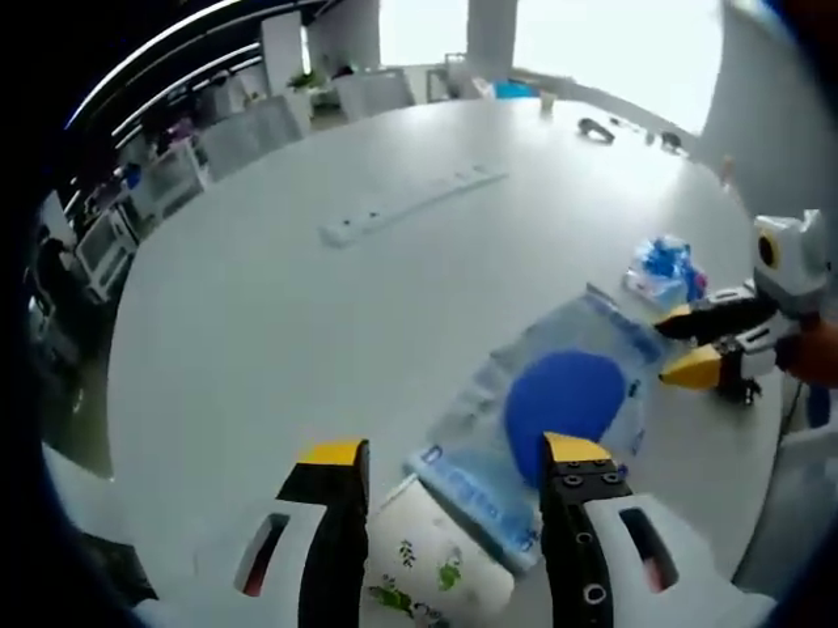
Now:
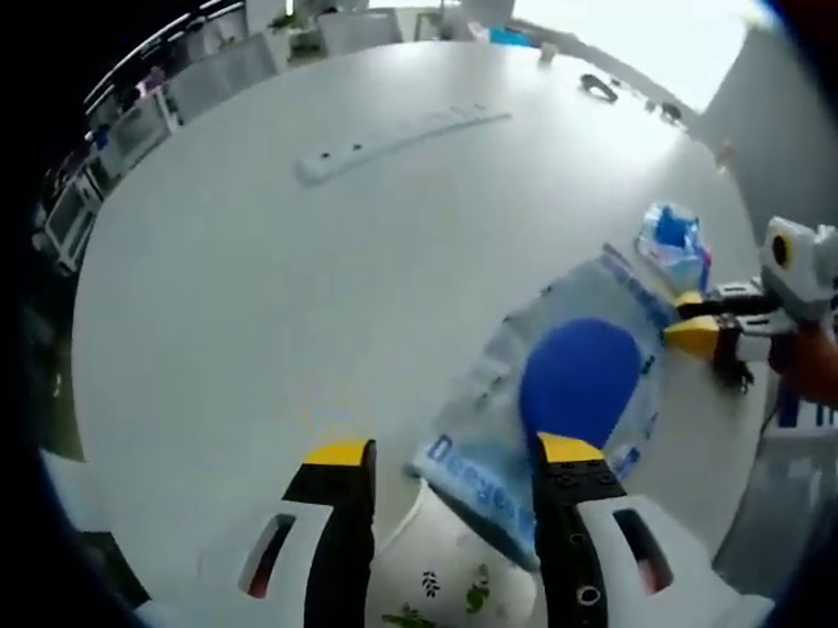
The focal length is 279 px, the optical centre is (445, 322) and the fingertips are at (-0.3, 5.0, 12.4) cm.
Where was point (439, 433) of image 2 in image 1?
[432, 443]
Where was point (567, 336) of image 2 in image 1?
[549, 366]
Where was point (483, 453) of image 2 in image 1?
[470, 462]
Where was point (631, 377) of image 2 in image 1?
[616, 398]
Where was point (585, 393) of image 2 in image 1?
[566, 413]
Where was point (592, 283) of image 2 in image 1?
[573, 319]
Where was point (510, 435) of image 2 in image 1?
[494, 448]
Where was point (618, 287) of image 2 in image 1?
[600, 320]
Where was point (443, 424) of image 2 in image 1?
[434, 436]
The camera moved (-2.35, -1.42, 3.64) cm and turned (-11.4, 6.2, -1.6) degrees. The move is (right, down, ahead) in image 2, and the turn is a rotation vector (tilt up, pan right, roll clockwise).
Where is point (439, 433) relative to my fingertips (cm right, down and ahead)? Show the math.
Match in image 1: (432, 443)
Lens distortion: small
With the camera's turn undone = (432, 443) rotated by (11.4, -6.2, 1.6) degrees = (401, 382)
Parallax in y = 382 - 433 = -51 px
Pixels from centre = 382 - 322 = 60 px
Depth = (focal length * move down - pixels from centre * move ahead) / parallax = (279 * (-1.42) - 60 * 3.64) / (-51) = (-396.18 - 218.4) / (-51) = -614.58 / (-51) = 12.1 cm
Right of the camera ≈ -0.2 cm
Down from the camera ≈ 5.1 cm
Offset = (right, down, depth) - fingertips = (-0.2, 5.1, 12.1) - (-0.3, 5.0, 12.4) = (0.1, 0.1, -0.3) cm
Is that point where the fingertips would close? yes
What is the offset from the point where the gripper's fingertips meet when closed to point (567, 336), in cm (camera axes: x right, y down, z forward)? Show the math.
Match in image 1: (549, 366)
Lens distortion: small
With the camera's turn undone = (549, 366) rotated by (11.4, -6.2, 1.6) degrees = (514, 312)
Parallax in x = 514 - 567 = -53 px
Pixels from centre = 514 - 445 = 69 px
Depth = (focal length * move right - pixels from centre * move ahead) / parallax = (279 * (-2.35) - 69 * 3.64) / (-53) = (-655.65 - 251.16) / (-53) = -906.81 / (-53) = 17.1 cm
Right of the camera ≈ 8.1 cm
Down from the camera ≈ 0.9 cm
Offset = (right, down, depth) - fingertips = (8.1, 0.9, 17.1) - (-0.3, 5.0, 12.4) = (8.4, -4.1, 4.7) cm
Is that point where the fingertips would close? no
